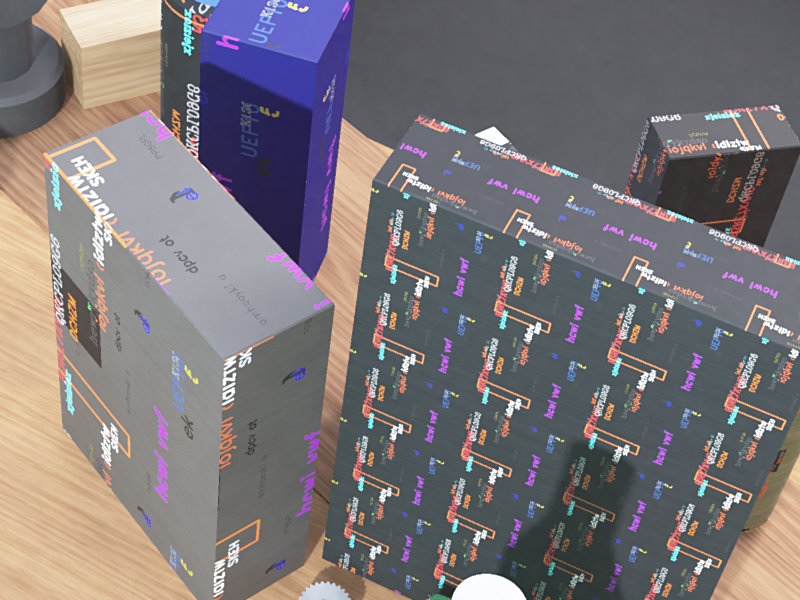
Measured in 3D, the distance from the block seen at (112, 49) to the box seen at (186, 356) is 42 cm.
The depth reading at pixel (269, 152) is 93 cm.
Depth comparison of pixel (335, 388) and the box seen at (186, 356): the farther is pixel (335, 388).
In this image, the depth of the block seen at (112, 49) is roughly 112 cm.
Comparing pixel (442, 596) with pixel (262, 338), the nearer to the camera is pixel (262, 338).
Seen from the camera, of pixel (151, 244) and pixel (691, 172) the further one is pixel (691, 172).
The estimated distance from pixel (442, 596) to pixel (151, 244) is 25 cm.
